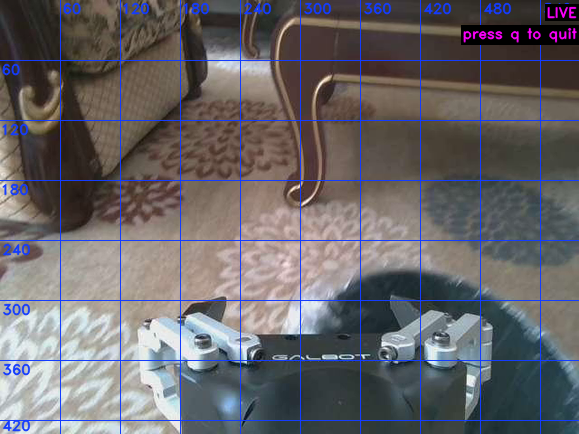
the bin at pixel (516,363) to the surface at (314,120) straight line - 55.6 cm
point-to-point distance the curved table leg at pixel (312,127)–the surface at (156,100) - 58.1 cm
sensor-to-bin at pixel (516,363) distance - 29.8 cm
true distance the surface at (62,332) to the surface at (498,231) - 89.1 cm
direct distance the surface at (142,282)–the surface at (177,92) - 79.5 cm
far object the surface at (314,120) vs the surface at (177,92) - the surface at (177,92)
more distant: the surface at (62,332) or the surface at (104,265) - the surface at (104,265)
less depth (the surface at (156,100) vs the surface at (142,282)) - the surface at (142,282)
